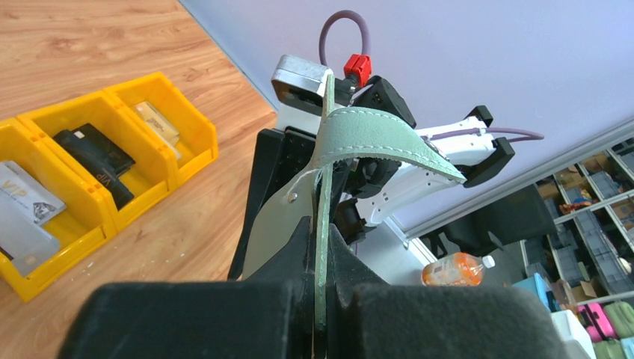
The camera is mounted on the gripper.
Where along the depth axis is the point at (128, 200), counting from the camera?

Roughly 475 millimeters.

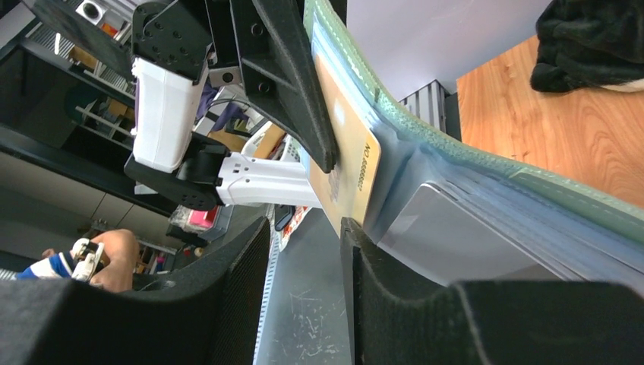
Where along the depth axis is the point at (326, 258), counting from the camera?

Roughly 665 millimeters.

